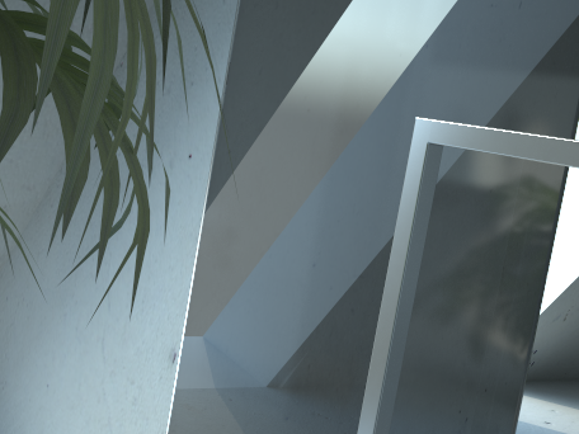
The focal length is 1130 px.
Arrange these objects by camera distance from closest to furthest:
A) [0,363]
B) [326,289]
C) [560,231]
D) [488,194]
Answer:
[560,231] → [488,194] → [326,289] → [0,363]

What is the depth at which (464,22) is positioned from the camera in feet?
5.10

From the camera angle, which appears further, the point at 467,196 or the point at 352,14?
the point at 352,14

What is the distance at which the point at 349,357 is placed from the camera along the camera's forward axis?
1673 mm

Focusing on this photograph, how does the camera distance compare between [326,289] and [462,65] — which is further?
[326,289]

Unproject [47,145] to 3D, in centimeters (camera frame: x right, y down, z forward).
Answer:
(-50, -15, 231)

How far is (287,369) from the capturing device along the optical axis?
5.83 feet

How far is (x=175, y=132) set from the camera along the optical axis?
6.76ft

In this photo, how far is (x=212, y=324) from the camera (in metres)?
1.93

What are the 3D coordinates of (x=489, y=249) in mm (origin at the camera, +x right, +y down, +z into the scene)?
(262, 43, 1491)

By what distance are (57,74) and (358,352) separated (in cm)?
129

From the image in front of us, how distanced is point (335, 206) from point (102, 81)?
1.44 metres

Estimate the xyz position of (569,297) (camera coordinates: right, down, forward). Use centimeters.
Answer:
(34, 10, 139)

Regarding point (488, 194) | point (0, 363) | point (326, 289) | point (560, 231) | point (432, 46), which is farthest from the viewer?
point (0, 363)

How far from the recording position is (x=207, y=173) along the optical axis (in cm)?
198

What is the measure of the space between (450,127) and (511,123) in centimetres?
13

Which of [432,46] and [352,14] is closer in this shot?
[432,46]

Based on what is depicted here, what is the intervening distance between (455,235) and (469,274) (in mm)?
60

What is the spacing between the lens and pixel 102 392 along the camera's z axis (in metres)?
2.18

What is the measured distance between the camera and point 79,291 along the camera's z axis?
2279mm

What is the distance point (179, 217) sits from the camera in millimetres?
2031

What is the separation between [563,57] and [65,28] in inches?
48.8

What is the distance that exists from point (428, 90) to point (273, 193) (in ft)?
1.16
